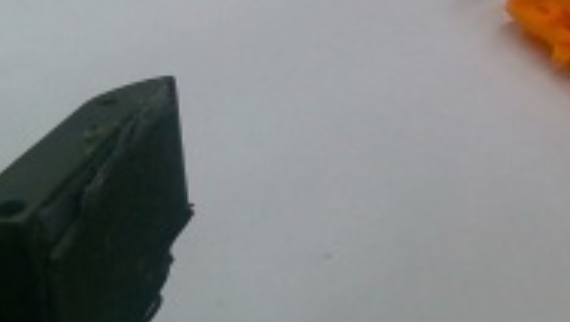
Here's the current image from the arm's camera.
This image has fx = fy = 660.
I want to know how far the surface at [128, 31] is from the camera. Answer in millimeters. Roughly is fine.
354 millimeters.
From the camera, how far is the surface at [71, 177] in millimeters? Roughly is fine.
75 millimeters.
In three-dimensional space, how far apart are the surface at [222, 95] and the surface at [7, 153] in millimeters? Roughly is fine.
95 millimeters.
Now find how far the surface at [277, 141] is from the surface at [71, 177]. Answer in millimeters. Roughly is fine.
231 millimeters.
